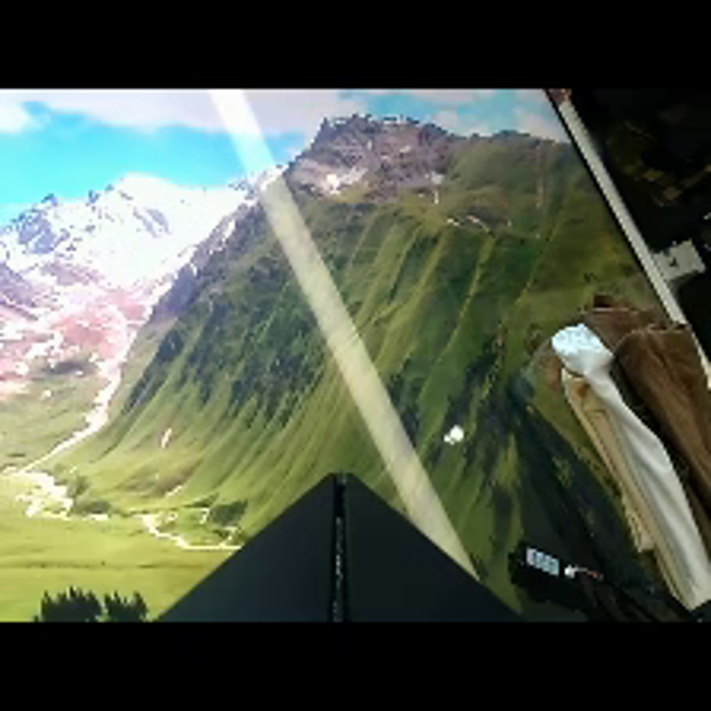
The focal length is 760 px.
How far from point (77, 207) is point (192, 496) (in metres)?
0.248

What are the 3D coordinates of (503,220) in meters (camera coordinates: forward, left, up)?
(0.896, -0.201, 0.174)

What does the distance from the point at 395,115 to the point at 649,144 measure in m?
0.508

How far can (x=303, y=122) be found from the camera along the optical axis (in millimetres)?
777

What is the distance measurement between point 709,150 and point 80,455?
1.012 m

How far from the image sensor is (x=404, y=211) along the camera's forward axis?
2.660 feet

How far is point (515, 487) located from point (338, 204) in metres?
0.329

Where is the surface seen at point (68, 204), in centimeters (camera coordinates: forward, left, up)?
(60.4, 20.9, 13.0)

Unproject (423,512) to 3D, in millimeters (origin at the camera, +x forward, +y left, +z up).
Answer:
(672, -81, -127)

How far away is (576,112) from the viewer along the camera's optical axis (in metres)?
1.087

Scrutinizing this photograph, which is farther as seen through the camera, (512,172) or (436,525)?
(512,172)

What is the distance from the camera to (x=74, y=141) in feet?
2.060

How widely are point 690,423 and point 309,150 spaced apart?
1.642 ft

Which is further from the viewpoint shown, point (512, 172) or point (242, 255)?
point (512, 172)

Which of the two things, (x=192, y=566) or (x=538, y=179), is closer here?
(x=192, y=566)

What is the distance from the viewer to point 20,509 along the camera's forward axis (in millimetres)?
506

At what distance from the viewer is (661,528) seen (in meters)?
0.788

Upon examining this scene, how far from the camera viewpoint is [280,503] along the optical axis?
0.605m

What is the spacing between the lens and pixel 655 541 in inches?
31.06

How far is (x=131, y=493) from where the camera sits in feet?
1.800

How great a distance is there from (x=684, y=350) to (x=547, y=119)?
0.389 m
